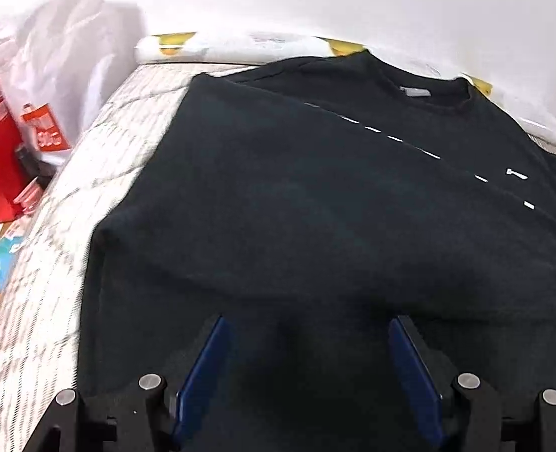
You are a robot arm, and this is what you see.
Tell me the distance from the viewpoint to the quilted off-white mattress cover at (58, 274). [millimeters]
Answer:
about 175mm
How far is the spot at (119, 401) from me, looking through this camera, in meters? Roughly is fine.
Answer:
about 0.06m
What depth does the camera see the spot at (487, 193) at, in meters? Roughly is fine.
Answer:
about 0.24m
